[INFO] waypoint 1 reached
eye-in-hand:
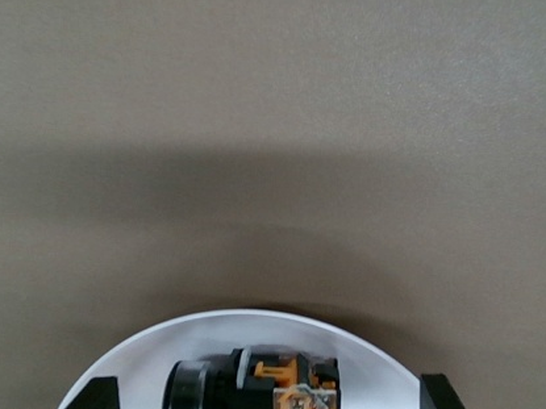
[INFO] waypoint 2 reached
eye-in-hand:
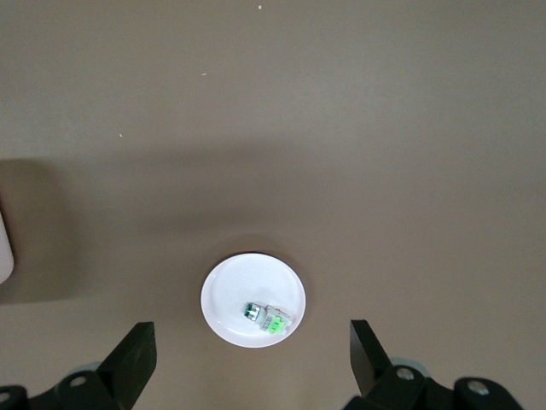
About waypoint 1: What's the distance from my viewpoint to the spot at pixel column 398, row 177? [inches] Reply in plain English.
Close to 7.8 inches.
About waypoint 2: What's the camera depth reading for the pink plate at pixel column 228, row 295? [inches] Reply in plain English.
About 23.3 inches from the camera.
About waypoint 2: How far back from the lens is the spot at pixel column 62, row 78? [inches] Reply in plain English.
Its depth is about 20.3 inches.
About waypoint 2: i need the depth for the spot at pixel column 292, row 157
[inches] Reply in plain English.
Maybe 21.4 inches.
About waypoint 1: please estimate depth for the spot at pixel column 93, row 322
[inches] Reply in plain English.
Its depth is about 8.9 inches.
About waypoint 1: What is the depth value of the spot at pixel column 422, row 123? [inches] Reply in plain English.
Roughly 7.6 inches.
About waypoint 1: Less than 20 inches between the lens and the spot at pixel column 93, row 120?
Yes.
